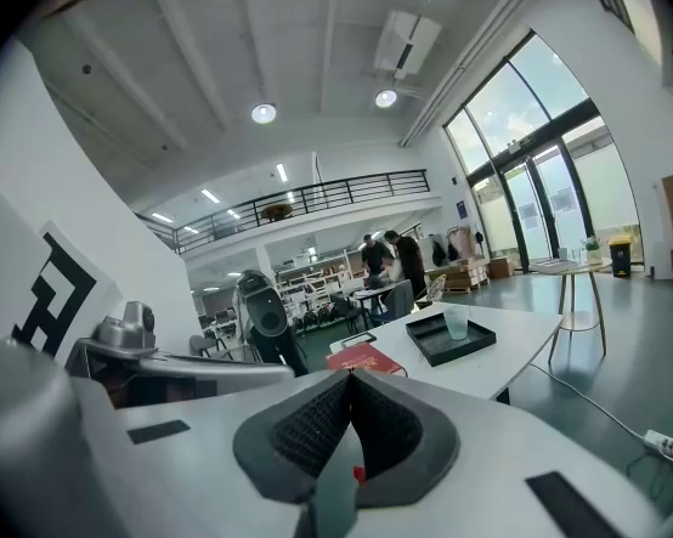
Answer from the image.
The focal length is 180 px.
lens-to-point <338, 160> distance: 16.4 feet
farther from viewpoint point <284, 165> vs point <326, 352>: point <284, 165>
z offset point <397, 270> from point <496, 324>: 7.1 feet
